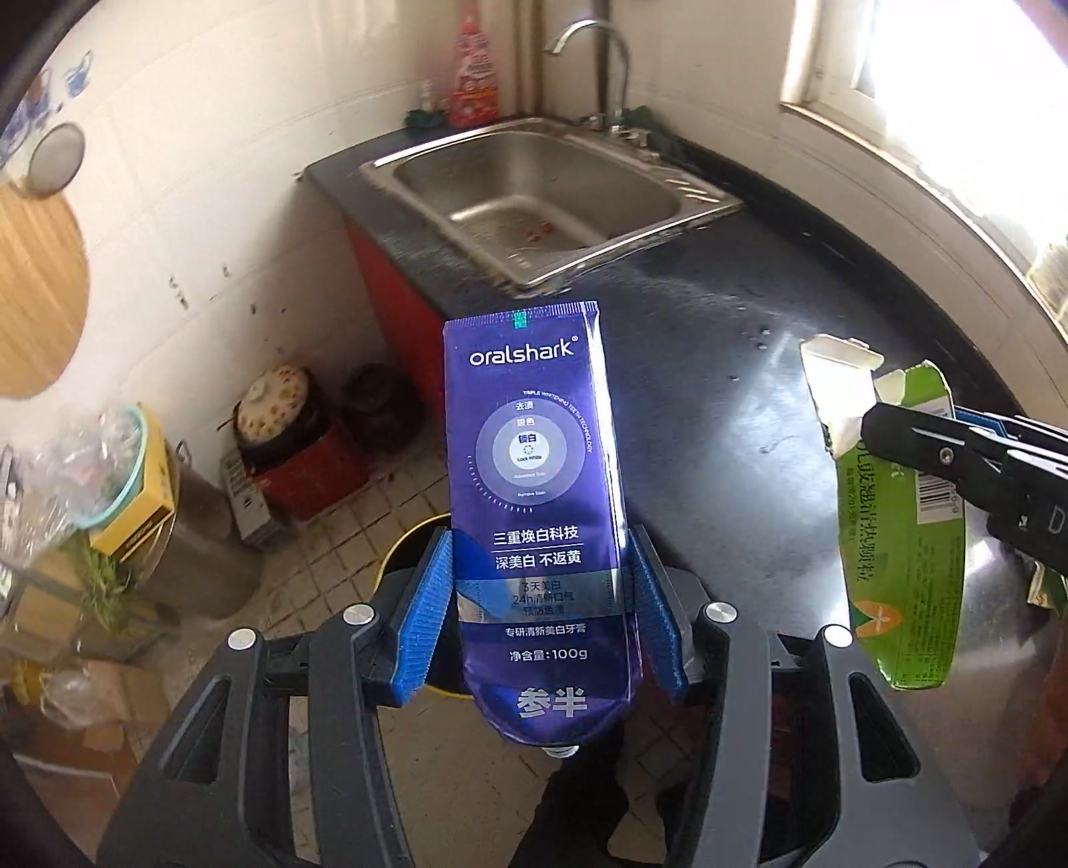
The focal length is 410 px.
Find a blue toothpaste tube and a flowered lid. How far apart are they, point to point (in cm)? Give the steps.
Blue toothpaste tube: at (539, 525), depth ≈ 11.2 cm
Flowered lid: at (272, 402), depth ≈ 82.4 cm
Gap in the image plane ≈ 62.9 cm
Depth gap = 82.4 - 11.2 = 71.2 cm
Distance = √(gap in the image plane² + depth gap²) = √(62.9² + 71.2²) = 95.0 cm
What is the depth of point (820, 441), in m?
0.276
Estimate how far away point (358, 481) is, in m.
1.068
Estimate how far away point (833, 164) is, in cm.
36.1
